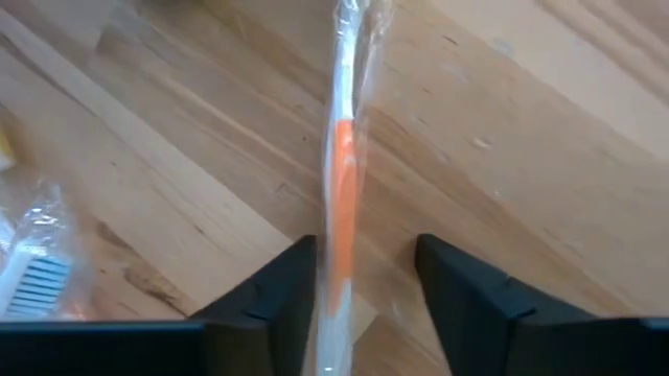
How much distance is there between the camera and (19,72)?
4.74 inches

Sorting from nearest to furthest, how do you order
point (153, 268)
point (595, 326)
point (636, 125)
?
point (595, 326) < point (636, 125) < point (153, 268)

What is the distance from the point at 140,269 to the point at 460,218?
0.110 m

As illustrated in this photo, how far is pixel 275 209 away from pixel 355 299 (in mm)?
38

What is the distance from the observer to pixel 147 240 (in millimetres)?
118

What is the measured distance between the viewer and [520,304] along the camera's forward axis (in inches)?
2.43

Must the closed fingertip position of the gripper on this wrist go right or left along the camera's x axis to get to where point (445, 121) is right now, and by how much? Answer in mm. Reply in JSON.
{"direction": "right", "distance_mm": 20}

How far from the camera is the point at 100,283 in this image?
0.123 metres

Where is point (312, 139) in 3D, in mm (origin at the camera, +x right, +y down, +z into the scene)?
(-9, -15, 104)

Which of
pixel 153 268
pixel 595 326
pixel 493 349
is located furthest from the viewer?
pixel 153 268

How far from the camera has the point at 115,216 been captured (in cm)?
11.9

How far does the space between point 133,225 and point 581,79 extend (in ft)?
0.484

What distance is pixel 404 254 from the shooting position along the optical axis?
0.339ft

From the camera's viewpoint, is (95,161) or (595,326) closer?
(595,326)

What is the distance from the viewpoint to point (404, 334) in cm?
10.5

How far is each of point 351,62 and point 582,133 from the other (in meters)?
0.067

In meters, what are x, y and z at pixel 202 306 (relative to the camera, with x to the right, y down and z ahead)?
(-0.048, 0.041, 0.117)

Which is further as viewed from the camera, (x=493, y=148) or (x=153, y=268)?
(x=153, y=268)

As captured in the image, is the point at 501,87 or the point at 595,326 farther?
the point at 501,87

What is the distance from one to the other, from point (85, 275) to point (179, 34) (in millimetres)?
93

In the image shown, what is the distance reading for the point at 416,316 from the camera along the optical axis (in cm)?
10.4

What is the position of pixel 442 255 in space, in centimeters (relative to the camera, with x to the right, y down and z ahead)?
(2.6, 1.8, 8.7)

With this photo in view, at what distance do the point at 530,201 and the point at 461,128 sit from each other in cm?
2.8

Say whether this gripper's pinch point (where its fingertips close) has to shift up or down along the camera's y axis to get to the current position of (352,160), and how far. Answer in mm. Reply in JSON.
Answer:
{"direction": "up", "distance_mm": 26}

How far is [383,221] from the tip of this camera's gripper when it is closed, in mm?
10

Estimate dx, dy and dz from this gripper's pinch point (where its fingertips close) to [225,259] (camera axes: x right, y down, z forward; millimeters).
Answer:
(-50, 6, 4)

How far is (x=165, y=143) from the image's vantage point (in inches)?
4.45
